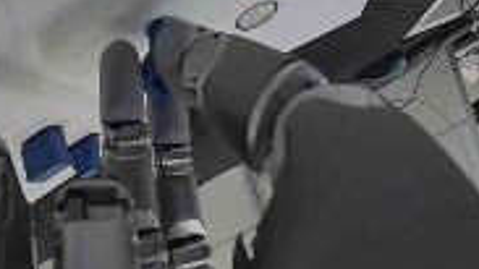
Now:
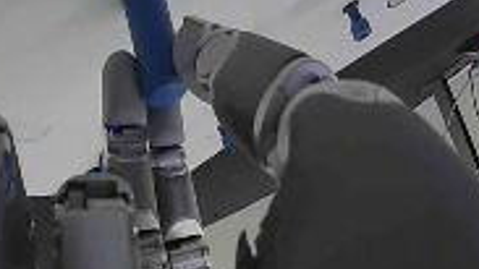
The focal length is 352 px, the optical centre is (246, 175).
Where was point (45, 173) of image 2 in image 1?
out of view
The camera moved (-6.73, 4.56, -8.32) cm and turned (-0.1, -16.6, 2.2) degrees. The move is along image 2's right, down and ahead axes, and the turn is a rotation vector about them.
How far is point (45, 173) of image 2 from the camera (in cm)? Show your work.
Same point in image 1: out of view, so can't triangulate
Estimated depth ≈ 24.6 cm
